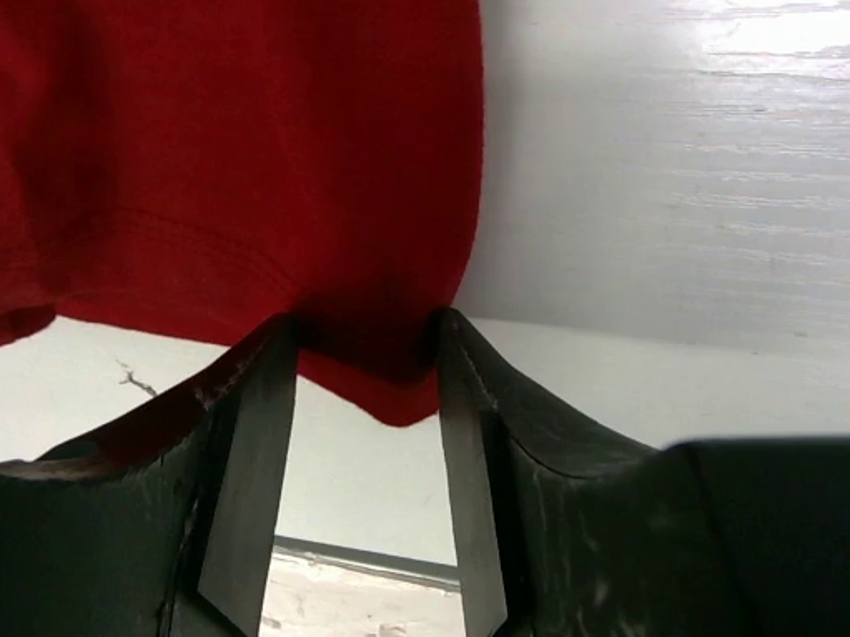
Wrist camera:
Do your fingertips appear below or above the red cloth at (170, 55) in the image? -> Below.
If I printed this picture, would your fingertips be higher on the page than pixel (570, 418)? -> Yep.
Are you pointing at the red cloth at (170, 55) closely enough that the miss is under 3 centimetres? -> Nope.
